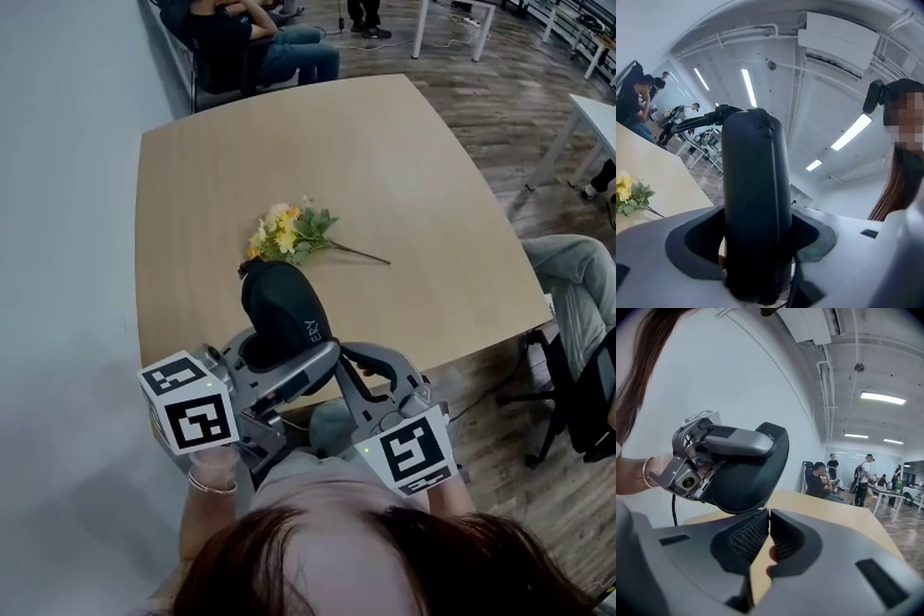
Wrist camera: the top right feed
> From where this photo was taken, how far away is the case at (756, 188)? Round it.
Maybe 8 centimeters.
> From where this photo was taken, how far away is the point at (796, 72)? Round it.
Maybe 182 centimeters.
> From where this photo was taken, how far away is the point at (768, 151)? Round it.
Maybe 8 centimeters.
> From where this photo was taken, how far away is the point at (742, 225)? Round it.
Maybe 7 centimeters.
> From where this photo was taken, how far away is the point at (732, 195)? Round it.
Maybe 7 centimeters.
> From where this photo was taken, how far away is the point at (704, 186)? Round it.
Maybe 219 centimeters.
